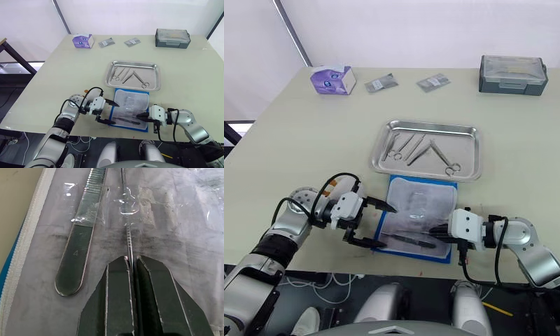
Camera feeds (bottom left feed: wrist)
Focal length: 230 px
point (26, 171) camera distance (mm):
147
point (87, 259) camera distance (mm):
106
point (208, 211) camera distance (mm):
125
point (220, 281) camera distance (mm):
102
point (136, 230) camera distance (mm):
116
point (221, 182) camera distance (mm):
138
